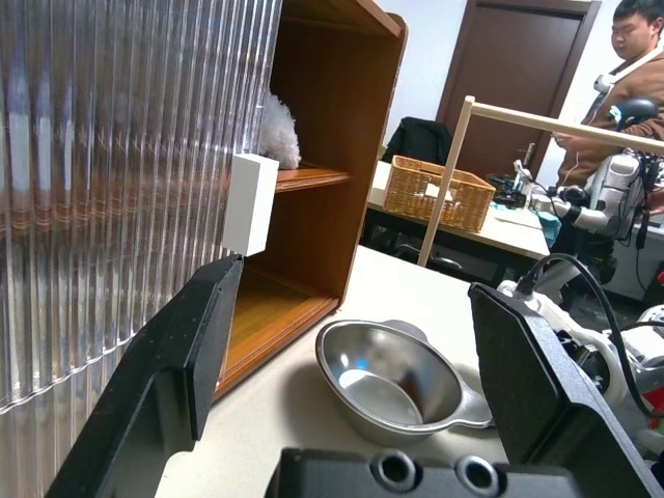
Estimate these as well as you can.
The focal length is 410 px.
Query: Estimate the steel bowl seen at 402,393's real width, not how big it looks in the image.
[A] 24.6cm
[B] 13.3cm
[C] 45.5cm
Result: B
